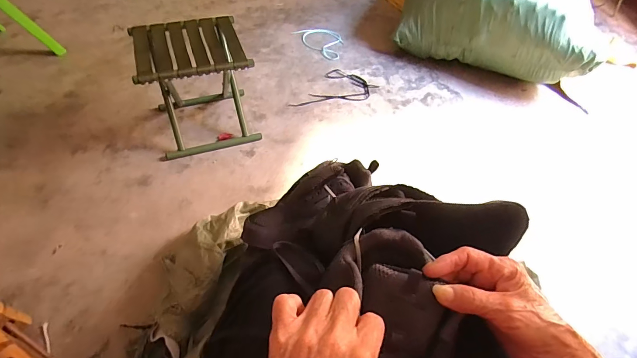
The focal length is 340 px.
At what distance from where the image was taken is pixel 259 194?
1.01 metres

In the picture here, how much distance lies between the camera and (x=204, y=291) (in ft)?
2.35

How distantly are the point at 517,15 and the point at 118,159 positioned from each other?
1.46 metres

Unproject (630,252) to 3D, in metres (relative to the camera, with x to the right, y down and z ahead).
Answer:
(0.966, 0.226, 1.046)

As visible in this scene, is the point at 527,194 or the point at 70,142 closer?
the point at 70,142

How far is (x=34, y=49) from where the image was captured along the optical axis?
55.26 inches

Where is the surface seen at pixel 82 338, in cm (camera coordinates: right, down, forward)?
(-51.1, 34.5, 73.1)

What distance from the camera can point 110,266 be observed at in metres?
0.84

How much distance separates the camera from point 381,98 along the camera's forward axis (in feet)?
4.37

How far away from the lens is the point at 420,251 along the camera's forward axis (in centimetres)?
36.0

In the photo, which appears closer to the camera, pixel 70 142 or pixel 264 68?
pixel 70 142

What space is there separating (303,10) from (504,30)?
0.96 m

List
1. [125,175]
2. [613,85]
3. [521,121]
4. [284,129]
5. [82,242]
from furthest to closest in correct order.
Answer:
[613,85] > [521,121] > [284,129] > [125,175] > [82,242]

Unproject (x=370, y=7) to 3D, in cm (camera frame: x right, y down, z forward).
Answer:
(28.1, -92.5, 181.9)

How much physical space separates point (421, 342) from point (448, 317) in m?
0.03

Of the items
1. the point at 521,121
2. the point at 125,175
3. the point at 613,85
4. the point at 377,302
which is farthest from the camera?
the point at 613,85

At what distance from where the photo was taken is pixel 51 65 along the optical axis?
132.9 centimetres

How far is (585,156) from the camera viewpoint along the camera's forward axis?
1.26 metres

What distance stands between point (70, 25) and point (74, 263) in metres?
1.32

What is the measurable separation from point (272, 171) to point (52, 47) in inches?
42.54

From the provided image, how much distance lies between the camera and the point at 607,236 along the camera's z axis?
3.580 ft

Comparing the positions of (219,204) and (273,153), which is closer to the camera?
(219,204)

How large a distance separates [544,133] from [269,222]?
1.25m
